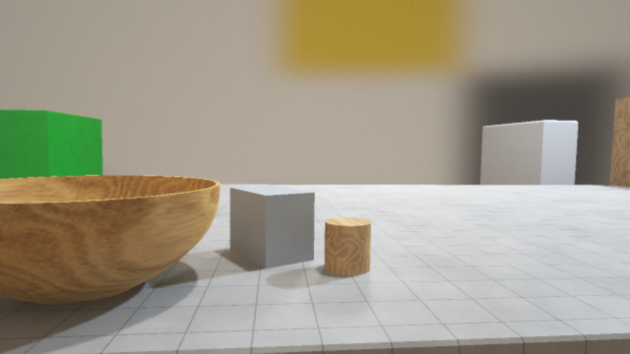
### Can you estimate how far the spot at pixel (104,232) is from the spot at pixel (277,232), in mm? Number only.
137

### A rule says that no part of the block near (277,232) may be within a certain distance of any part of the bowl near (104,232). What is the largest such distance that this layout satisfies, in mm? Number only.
30

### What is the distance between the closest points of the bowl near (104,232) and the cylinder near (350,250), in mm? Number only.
79

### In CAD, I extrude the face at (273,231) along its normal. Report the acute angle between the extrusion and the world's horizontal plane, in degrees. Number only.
0

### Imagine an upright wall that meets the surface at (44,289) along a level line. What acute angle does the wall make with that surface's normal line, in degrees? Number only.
39

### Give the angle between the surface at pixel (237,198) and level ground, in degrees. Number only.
90

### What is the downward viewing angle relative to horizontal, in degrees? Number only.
4

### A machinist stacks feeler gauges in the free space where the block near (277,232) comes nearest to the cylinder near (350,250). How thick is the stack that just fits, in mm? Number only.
15

